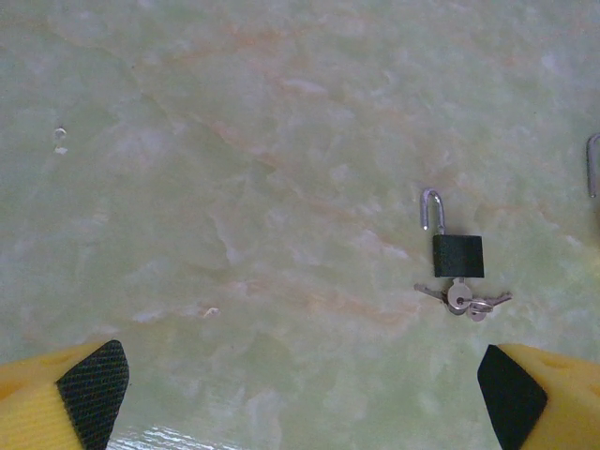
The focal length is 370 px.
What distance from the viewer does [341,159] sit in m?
0.241

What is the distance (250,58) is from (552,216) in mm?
250

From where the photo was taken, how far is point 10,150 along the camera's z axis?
19.2 centimetres

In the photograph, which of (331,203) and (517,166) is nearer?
(331,203)

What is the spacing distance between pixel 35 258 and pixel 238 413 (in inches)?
5.31

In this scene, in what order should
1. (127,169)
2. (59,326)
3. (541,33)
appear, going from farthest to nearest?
1. (541,33)
2. (127,169)
3. (59,326)

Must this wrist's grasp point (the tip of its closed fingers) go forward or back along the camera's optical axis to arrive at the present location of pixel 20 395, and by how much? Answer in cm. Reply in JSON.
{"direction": "back", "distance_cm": 3.0}

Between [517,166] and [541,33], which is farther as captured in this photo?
[541,33]

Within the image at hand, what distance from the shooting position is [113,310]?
0.633 ft

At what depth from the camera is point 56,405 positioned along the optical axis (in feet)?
0.224

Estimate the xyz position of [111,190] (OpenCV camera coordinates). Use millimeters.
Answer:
(-104, -19, 202)

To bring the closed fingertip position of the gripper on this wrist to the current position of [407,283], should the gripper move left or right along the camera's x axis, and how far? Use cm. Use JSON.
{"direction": "right", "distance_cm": 6.9}

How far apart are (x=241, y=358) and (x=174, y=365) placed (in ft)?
0.117

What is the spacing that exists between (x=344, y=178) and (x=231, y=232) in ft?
0.265

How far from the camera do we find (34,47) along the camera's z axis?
203 millimetres

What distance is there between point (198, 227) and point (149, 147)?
54 millimetres

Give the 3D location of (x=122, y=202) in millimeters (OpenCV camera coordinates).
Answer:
(-98, -13, 203)

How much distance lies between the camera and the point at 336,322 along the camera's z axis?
8.77 inches

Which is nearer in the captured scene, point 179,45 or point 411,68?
point 179,45

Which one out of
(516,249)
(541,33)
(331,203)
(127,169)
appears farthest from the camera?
(541,33)

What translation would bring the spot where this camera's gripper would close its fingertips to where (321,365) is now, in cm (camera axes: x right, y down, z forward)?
(1.1, 5.3, 12.1)

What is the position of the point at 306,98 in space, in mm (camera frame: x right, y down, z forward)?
(4, -82, 241)

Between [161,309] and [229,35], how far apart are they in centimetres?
17.4

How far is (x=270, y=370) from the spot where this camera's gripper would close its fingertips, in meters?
0.127

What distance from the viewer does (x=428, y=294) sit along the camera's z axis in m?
0.241

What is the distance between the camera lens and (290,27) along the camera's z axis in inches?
9.70

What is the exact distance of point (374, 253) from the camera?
236mm
